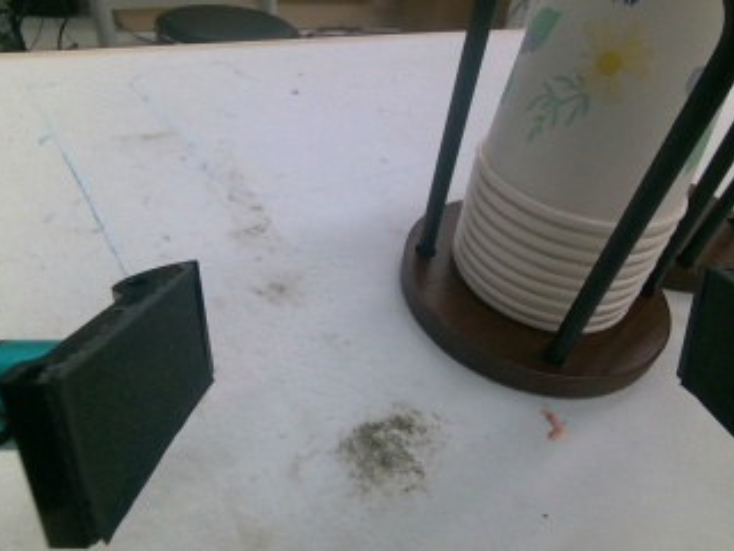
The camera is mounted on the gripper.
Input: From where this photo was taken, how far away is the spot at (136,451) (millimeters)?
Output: 71 millimeters
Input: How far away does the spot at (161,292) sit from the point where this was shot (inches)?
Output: 3.1 inches
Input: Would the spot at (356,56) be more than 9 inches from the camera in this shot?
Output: Yes
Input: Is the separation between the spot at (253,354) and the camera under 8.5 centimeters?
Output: No
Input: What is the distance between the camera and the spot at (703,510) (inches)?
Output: 5.4 inches
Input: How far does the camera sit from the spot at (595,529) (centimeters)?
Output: 13.0 centimeters
